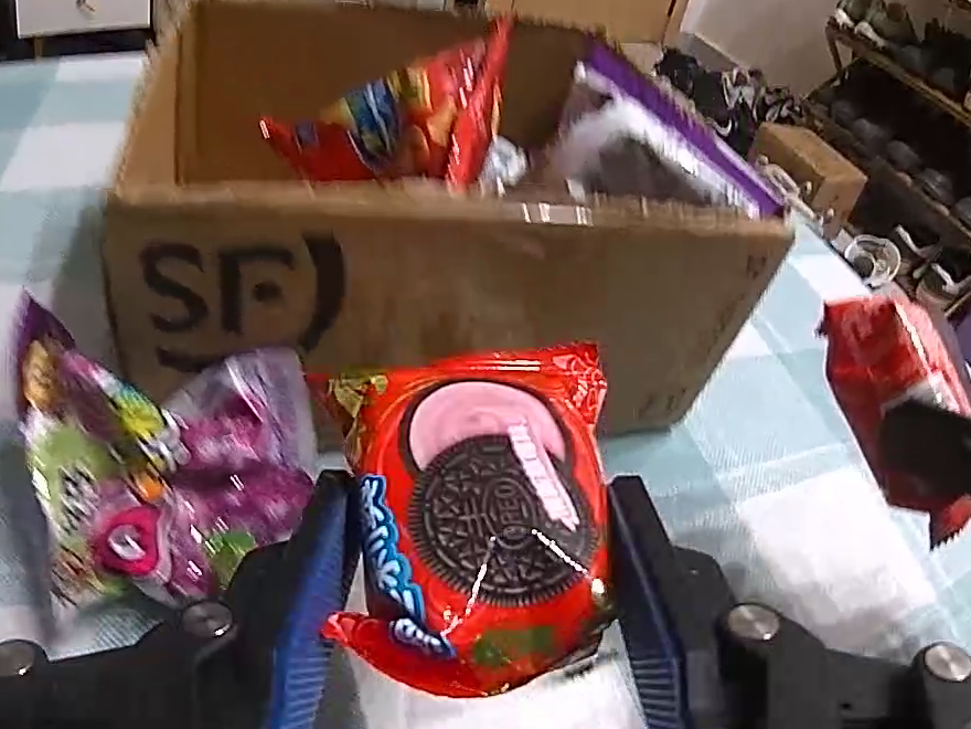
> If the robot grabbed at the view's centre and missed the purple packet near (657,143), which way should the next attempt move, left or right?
Right
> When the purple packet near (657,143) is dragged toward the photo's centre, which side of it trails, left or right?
Right
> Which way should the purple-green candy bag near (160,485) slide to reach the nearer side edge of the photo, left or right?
Left
